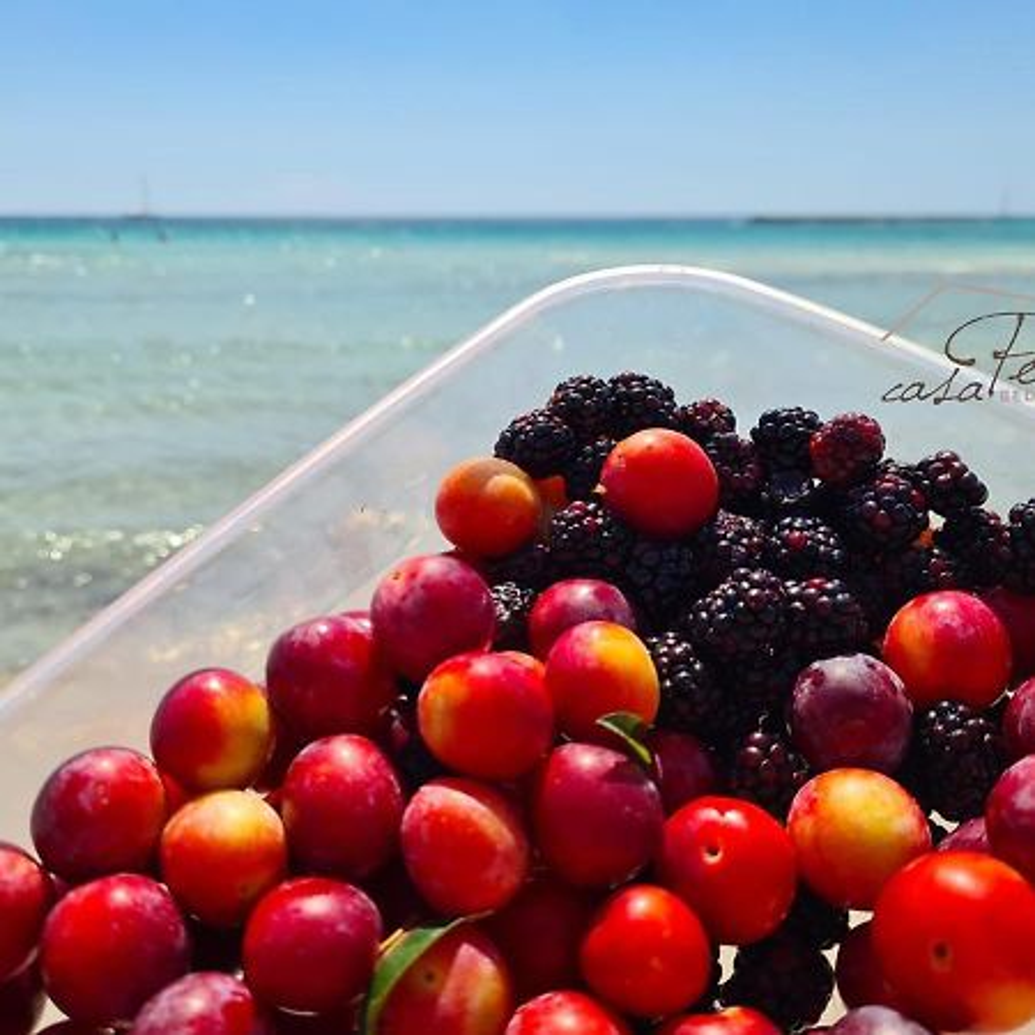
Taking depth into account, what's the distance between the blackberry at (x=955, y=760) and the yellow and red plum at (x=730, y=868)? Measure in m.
0.064 meters.
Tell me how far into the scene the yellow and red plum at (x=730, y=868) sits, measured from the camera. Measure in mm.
396 millimeters.
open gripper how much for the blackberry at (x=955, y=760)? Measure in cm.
2.0 centimeters.
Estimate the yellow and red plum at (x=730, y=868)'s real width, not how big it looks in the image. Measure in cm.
2.9 centimeters.
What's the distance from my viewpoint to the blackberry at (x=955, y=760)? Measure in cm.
43.1 centimeters.
